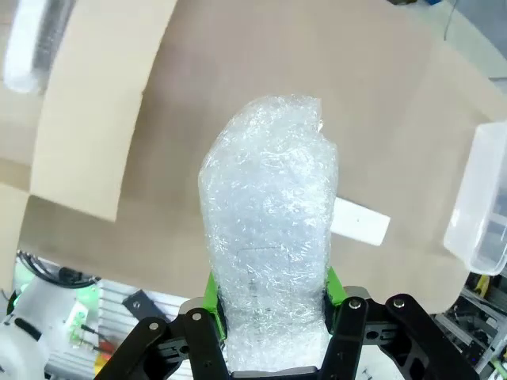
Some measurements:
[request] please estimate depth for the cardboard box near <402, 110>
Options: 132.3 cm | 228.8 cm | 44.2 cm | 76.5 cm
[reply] 44.2 cm
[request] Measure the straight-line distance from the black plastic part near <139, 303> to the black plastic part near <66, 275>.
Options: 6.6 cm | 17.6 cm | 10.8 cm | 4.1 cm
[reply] 17.6 cm
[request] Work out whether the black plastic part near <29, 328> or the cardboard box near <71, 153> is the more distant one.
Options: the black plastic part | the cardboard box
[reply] the black plastic part
